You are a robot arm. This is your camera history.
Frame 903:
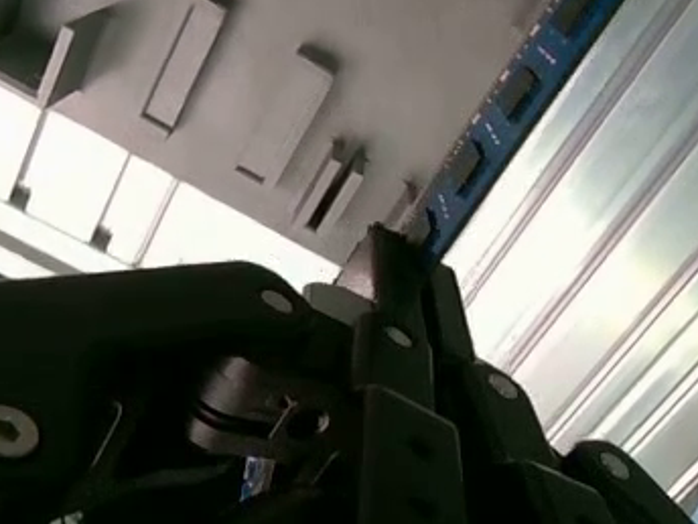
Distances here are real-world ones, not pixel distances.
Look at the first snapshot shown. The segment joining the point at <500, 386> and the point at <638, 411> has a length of 294 mm.
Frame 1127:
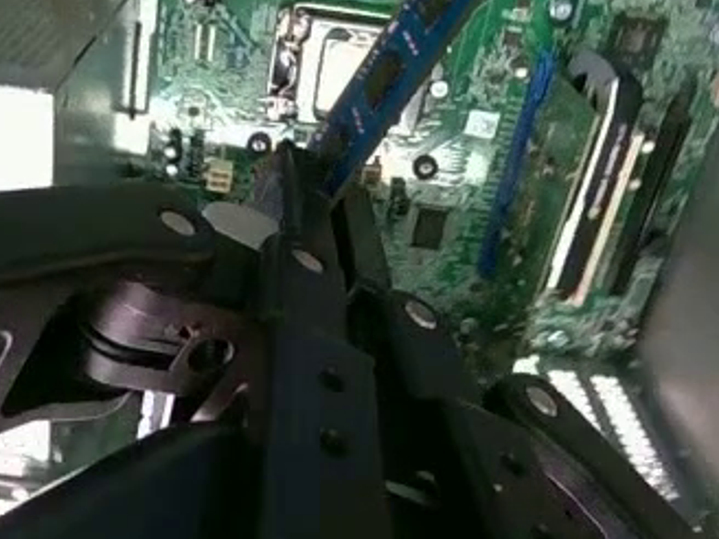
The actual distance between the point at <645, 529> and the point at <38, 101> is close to 181 mm.
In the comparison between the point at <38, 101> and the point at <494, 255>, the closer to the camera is the point at <38, 101>.
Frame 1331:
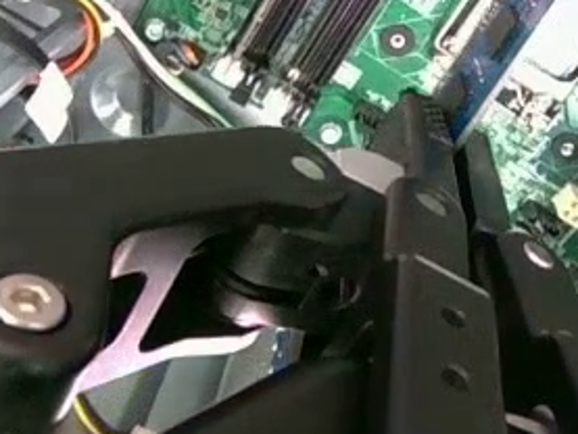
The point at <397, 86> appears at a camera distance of 295 mm.
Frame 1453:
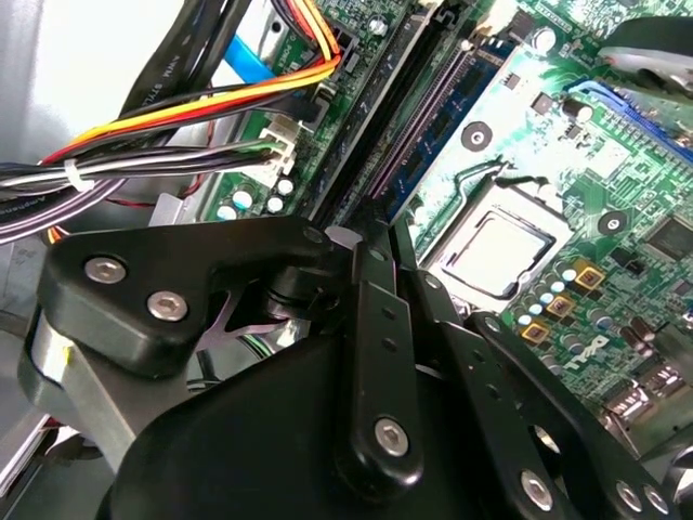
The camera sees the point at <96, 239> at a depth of 80 mm.
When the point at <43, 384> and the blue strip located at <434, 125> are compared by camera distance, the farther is the blue strip located at <434, 125>.
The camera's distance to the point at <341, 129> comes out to 158 mm.
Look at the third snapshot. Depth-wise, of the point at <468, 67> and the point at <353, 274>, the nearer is the point at <353, 274>.
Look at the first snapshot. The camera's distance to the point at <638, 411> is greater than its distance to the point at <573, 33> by 246 mm.
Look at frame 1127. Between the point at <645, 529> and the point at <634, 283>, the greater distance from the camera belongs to the point at <634, 283>.
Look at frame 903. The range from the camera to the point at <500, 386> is 132 mm.
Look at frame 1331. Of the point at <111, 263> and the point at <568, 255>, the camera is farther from the point at <568, 255>.
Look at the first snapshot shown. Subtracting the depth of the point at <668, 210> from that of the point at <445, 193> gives -186 mm.
